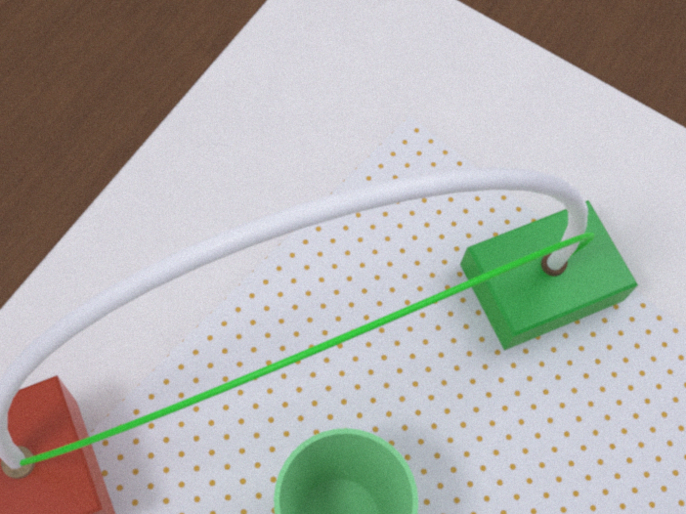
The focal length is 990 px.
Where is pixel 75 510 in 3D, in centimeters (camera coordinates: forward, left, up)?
(53.6, 14.5, -13.7)

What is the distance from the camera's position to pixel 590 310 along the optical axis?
650 mm

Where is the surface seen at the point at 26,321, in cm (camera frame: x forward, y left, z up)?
(64.5, 20.6, -4.2)

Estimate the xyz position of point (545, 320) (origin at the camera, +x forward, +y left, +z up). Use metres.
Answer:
(0.628, -0.128, -0.040)

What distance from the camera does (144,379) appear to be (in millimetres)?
631

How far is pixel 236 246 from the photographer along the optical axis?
40.8cm

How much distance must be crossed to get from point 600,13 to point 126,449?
136.9cm

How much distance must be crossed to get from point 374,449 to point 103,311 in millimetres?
197

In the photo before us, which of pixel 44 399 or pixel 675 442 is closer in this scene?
pixel 44 399

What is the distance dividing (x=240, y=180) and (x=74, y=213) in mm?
897

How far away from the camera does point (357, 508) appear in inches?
23.76

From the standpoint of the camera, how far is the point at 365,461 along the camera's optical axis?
1.891ft

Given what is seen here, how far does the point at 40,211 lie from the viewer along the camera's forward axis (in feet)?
4.992

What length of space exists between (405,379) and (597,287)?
13.7 centimetres

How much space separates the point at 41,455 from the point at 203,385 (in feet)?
0.492

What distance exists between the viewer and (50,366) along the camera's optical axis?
63.4 centimetres

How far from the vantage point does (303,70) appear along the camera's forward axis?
0.732 metres

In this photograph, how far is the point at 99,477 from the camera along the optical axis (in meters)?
0.582

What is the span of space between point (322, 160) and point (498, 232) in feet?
0.437
